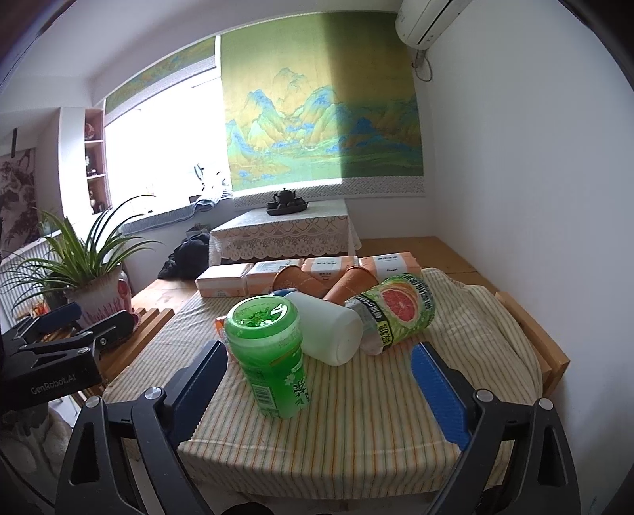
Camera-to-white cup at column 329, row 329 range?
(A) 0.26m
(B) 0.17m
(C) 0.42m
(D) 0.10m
A
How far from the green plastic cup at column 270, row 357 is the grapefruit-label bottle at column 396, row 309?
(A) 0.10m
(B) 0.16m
B
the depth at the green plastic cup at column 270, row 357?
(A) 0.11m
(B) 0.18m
B
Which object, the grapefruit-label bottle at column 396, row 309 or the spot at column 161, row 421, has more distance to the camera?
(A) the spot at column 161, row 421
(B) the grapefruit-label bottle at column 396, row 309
B
